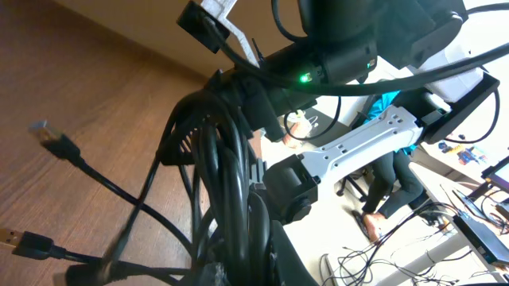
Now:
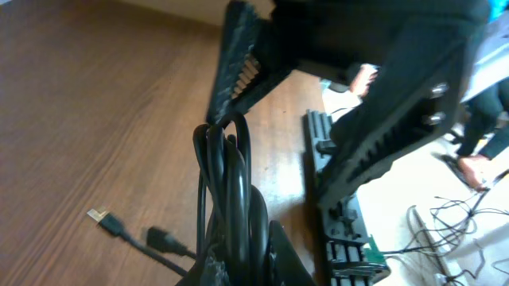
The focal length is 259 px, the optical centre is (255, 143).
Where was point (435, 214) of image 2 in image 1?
[342, 262]
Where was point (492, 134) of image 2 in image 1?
[388, 197]
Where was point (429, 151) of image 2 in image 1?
[341, 204]
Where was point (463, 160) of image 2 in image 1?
[367, 217]
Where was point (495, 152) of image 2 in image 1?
[389, 212]
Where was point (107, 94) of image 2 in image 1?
[48, 104]
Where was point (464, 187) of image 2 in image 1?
[366, 240]
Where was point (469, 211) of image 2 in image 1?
[367, 261]
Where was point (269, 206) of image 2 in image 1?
hidden
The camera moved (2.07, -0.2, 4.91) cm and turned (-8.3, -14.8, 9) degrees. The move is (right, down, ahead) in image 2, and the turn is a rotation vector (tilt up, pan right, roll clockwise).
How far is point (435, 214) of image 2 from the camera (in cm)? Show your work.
Same point in image 1: (342, 262)
Lens distortion: small
Without the rotation = (342, 262) rotated by (8.3, 14.8, -9) degrees = (435, 211)
Parallax in y = 211 - 214 = -3 px, too small to triangulate
Depth ~ 163.4 cm
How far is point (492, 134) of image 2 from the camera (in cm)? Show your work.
Same point in image 1: (388, 197)
Lens distortion: small
Without the rotation = (388, 197) rotated by (8.3, 14.8, -9) degrees = (490, 134)
Parallax in x = 490 - 492 = -2 px, too small to triangulate
Depth ~ 205.3 cm
